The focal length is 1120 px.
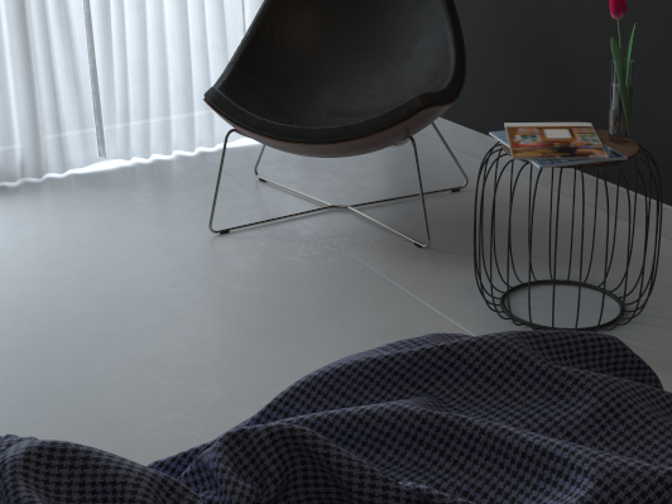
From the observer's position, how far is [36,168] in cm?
399

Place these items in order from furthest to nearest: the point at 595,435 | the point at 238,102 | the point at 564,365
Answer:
the point at 238,102, the point at 564,365, the point at 595,435

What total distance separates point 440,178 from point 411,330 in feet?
3.98

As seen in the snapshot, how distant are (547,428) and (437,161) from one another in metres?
2.95

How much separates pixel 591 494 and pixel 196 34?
11.0 ft

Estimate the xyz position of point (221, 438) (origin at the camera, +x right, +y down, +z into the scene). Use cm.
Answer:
(-12, 19, 113)

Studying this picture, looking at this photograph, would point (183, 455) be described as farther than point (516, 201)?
No

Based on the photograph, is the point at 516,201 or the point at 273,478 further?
the point at 516,201

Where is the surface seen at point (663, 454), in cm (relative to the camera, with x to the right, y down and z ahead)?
(34, 21, 120)

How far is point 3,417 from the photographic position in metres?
2.44

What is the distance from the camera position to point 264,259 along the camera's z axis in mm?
3266

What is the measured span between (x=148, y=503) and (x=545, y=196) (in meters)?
2.86

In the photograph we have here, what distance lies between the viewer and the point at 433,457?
1183 mm

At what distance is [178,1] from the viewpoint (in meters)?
4.06

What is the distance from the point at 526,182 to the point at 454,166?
1.00 feet

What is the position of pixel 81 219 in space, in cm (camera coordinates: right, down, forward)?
(-84, -11, 363)

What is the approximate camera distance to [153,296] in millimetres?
3037

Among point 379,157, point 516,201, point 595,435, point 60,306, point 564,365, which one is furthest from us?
point 379,157

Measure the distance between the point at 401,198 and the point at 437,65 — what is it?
46 cm

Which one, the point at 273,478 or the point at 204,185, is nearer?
the point at 273,478

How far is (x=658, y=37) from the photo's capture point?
3216 mm

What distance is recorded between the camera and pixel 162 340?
9.13 feet

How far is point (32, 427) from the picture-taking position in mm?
2400
